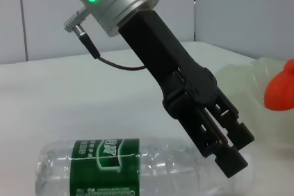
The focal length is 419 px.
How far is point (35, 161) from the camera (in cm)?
45.2
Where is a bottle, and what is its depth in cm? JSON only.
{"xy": [133, 185], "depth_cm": 33.0}
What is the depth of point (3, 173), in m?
0.429
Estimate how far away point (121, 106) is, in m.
0.608
